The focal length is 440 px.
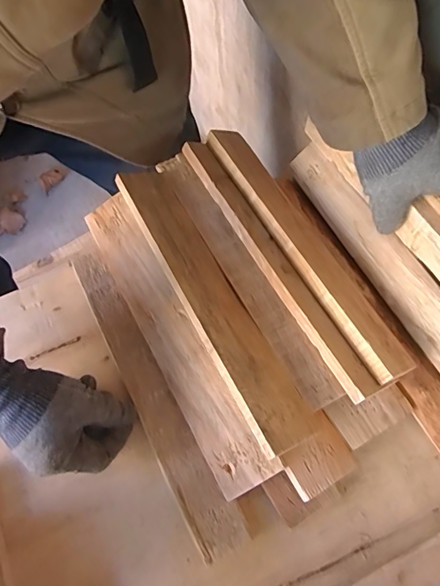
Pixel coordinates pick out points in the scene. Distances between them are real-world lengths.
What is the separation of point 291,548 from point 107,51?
513 mm

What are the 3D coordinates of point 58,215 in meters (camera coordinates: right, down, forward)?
(-0.498, -0.239, 1.346)

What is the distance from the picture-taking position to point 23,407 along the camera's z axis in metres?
0.376

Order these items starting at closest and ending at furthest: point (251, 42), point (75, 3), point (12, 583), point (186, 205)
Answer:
point (75, 3) → point (12, 583) → point (186, 205) → point (251, 42)

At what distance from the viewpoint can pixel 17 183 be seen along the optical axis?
137.8 centimetres

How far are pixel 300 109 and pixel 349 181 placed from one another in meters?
0.331

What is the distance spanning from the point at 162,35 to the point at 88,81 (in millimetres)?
104

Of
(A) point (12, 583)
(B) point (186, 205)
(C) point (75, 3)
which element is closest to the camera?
(C) point (75, 3)

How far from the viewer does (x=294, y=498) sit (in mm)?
400

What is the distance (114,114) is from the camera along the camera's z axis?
0.480 metres

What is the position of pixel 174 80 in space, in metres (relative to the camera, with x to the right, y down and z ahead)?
(-0.055, -0.259, 0.532)

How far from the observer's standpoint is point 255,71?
857 mm

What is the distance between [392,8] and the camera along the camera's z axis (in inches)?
12.99

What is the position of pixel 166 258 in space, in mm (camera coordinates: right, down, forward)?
(-57, -36, 464)

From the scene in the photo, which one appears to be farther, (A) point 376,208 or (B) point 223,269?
(B) point 223,269

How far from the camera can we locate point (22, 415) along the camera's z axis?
375 mm

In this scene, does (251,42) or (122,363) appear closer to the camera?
(122,363)

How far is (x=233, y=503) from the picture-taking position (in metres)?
0.403

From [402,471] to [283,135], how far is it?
0.658 metres

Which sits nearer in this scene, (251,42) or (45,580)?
(45,580)

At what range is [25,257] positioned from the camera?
1245 millimetres

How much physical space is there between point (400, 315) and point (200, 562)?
0.308m

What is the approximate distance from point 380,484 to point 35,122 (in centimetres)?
48.1
